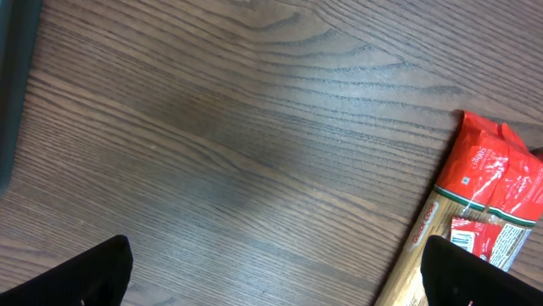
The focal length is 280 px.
The approach depth from the fingertips to the barcode is about 9.2cm.
In the left-right direction, the barcode is displaced from the claw by 14.9cm right.
